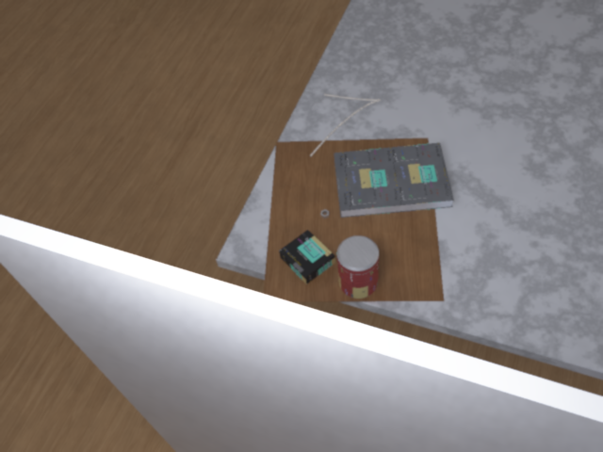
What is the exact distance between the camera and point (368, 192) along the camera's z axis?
1287 millimetres

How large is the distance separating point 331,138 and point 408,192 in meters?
0.240

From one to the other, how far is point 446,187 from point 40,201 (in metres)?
1.496

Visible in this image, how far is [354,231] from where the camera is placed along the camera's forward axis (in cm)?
126.5

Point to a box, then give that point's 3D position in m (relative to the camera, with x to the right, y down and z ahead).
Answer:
[307, 256], at (0.012, 0.059, 1.207)

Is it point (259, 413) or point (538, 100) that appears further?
point (538, 100)

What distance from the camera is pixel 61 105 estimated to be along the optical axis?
243.3cm

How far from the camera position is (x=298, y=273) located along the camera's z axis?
3.955 feet

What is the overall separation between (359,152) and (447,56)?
39.2 centimetres

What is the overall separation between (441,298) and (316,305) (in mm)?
726

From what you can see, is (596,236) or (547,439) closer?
(547,439)

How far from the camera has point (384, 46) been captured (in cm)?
157.3

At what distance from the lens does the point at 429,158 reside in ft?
4.344

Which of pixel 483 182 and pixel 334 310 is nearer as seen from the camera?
pixel 483 182

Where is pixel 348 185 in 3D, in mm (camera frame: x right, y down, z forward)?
(97, -83, 1301)

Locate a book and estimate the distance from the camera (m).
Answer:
[392, 180], 1.300 m

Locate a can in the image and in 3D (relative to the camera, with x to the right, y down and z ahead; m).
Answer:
(358, 266), at (0.099, 0.071, 1.089)

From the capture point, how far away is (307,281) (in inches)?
47.09

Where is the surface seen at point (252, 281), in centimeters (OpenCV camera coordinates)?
(-15.1, 16.9, 191.4)

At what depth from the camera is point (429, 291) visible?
46.20 inches
